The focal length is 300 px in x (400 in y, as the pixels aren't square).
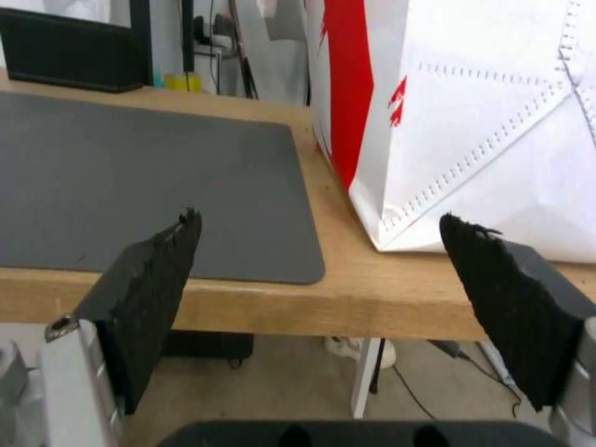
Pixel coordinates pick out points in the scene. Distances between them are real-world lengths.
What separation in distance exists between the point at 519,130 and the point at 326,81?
135mm

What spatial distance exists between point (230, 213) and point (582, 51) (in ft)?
0.748

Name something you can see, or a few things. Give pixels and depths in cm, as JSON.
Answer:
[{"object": "bag", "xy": [472, 118], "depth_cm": 18.1}, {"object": "black box", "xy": [74, 56], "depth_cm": 56.3}]

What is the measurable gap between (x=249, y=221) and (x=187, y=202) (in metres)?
0.055

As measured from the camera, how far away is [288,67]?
2.469 meters

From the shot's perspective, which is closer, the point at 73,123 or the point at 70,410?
the point at 70,410

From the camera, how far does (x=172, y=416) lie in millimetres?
1009

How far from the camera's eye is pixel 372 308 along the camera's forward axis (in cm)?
16.9

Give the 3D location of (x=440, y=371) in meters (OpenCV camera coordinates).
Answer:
(0.605, 0.466, 1.290)

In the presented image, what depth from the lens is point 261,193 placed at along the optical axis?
267 mm

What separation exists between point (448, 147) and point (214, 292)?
15.0 cm

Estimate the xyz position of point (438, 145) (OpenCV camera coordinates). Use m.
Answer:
(0.086, -0.036, 0.185)

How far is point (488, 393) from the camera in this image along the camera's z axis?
49.04 inches

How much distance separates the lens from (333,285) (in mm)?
171

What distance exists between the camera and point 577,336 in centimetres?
7.5

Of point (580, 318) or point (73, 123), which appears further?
point (73, 123)

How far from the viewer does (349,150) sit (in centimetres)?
22.3

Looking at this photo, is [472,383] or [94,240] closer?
[94,240]
